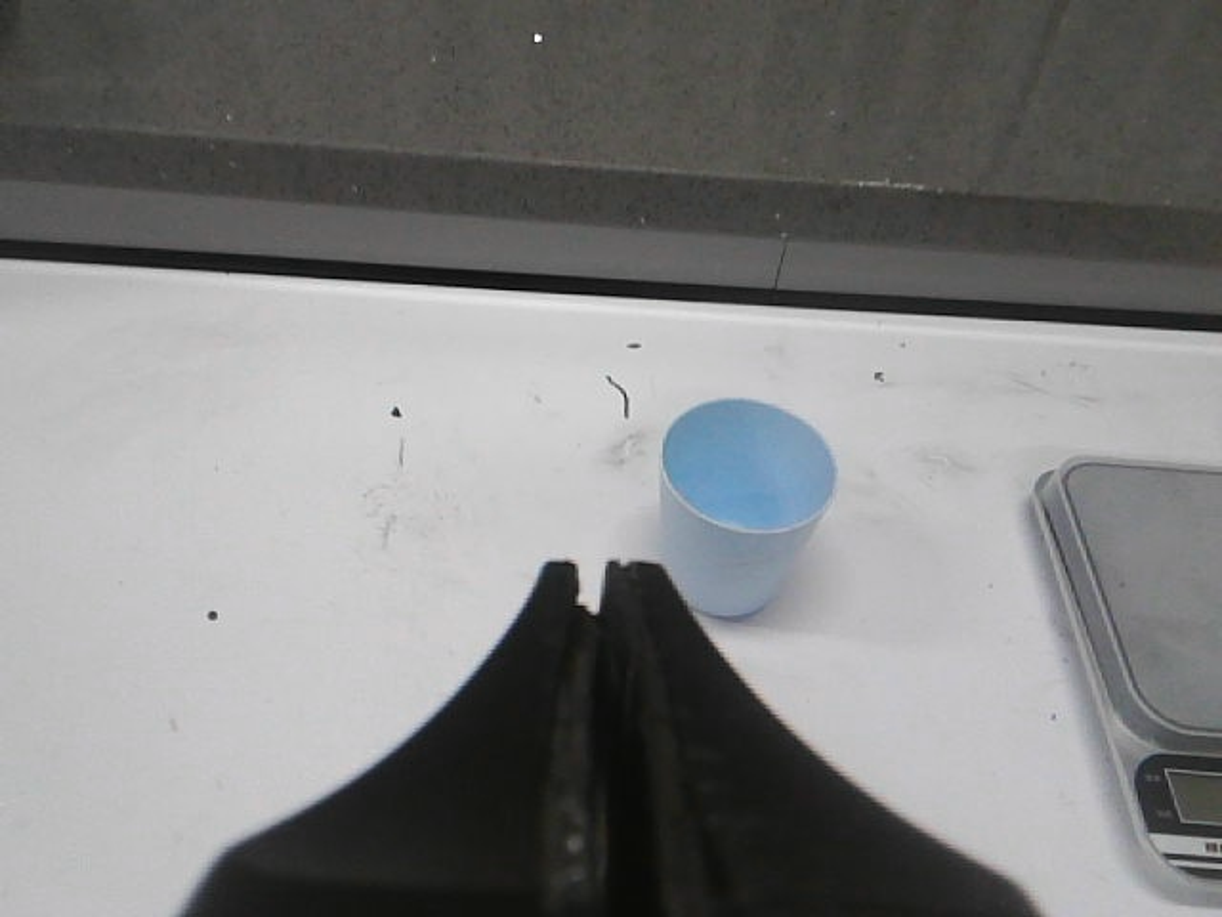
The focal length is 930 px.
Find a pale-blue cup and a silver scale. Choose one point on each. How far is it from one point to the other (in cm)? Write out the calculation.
Pale-blue cup: at (749, 469), depth ≈ 45.0 cm
Silver scale: at (1131, 530), depth ≈ 43.9 cm
Gap across the image ≈ 17.8 cm
Depth gap = 45.0 − 43.9 = 1.1 cm
Distance = √(gap across the image² + depth gap²) = √(17.8² + 1.1²) = 17.8 cm
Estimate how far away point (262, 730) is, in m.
0.388
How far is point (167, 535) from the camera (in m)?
0.453
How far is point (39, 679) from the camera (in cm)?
39.8
